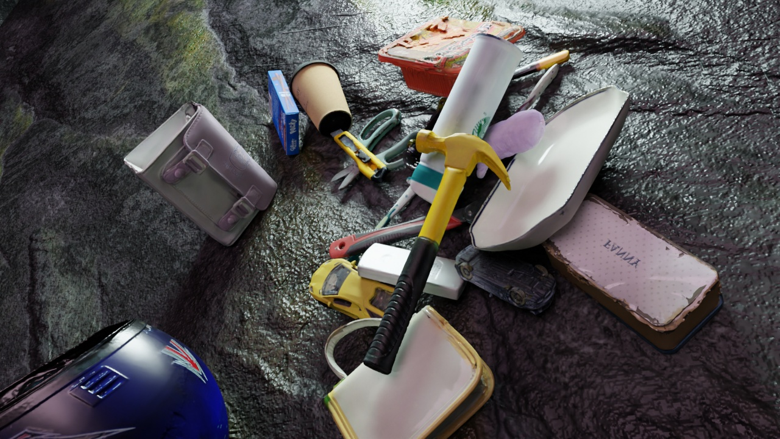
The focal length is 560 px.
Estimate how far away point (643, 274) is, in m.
0.55
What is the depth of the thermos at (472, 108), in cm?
73.4
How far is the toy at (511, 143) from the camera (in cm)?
73.5
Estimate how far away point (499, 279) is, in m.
0.62
